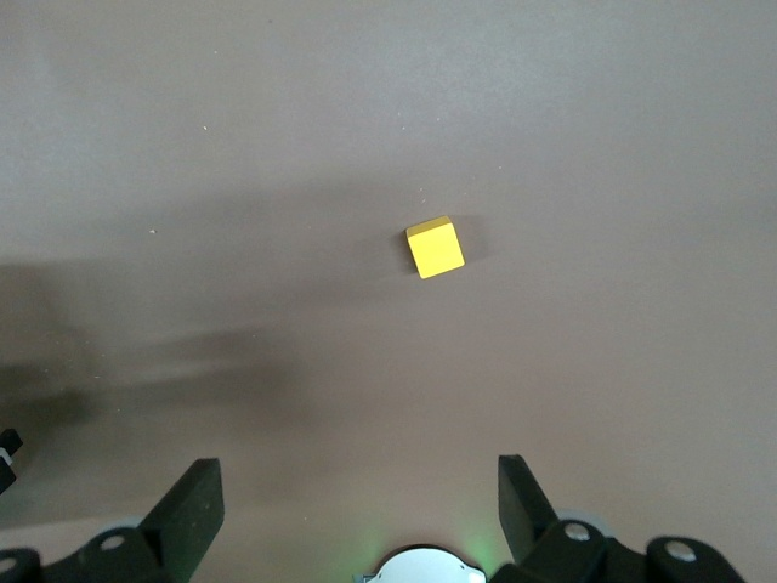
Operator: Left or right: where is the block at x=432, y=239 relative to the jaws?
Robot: right
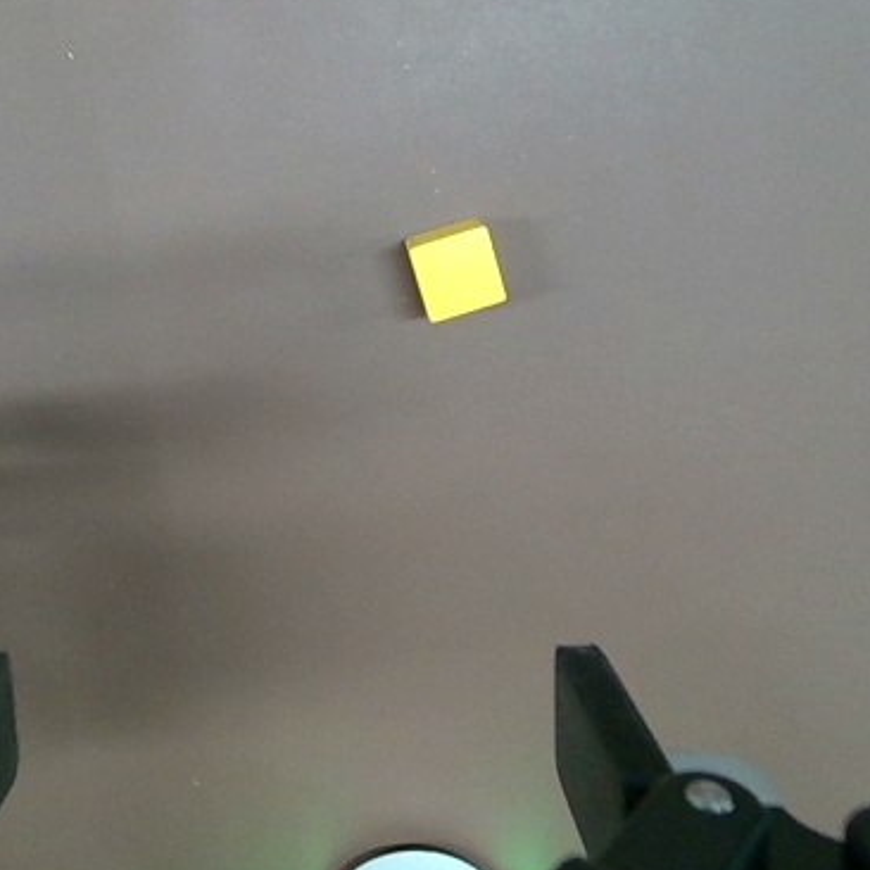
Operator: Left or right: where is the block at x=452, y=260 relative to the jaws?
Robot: right
